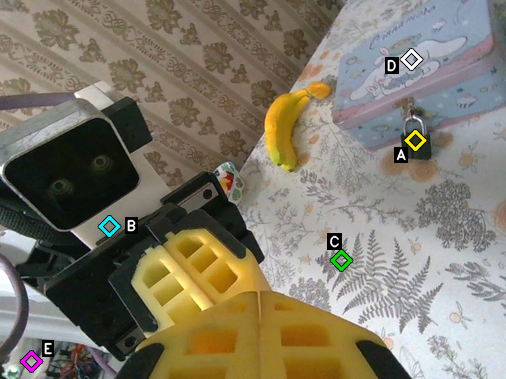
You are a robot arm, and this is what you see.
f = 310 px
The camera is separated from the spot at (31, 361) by 121.7 centimeters.
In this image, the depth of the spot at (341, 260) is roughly 37.9 centimeters.
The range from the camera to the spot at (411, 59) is 33.4 centimeters.
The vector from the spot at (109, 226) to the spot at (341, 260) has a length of 29.4 centimeters.
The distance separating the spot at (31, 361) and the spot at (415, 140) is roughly 156.8 centimeters.
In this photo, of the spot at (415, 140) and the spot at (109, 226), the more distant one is the spot at (415, 140).
